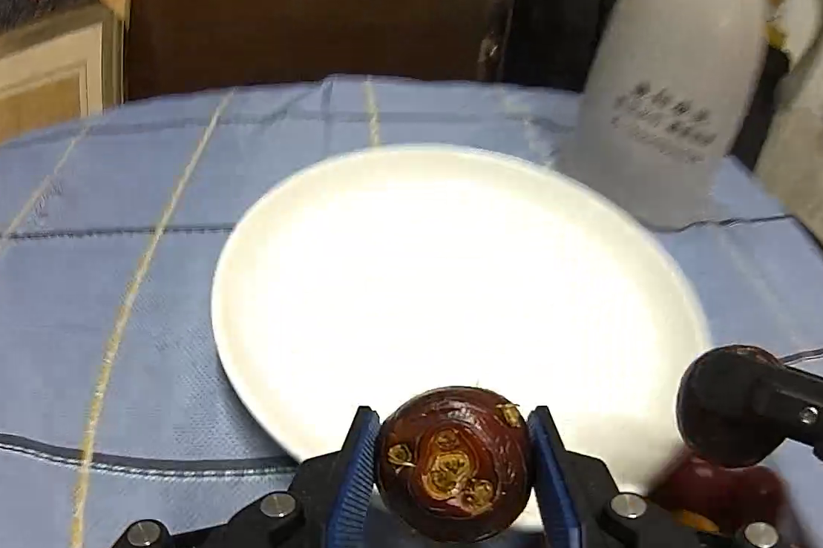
Operator: in the photo, does the dark brown fruit located at 451,453 have to go down or up to get to the white oval plate located at 385,276?
Robot: up
Operator: in this photo, which way does the tall white thermos jug have to slide to end up at the white oval plate located at 385,276: right or left?
Robot: left
Operator: Which direction in the image, down or up, should the dark brown fruit located at 451,453 be moved toward the tall white thermos jug?
Robot: up
Operator: In the robot's view, is the dark brown fruit located at 451,453 wider than 0.08 metres? (yes/no)
Robot: no
Operator: Which way along the image's horizontal axis does the tall white thermos jug need to go to meet the dark brown fruit located at 451,453? Reply with left or right.
Robot: left
Operator: In comparison to the white oval plate located at 385,276, how is the dark brown fruit located at 451,453 placed relative to the camera: closer or farther?
Robot: closer
Operator: The tall white thermos jug is where the dark brown fruit located at 451,453 needs to go. Does it have to move closer to the camera or farther from the camera?
Robot: farther
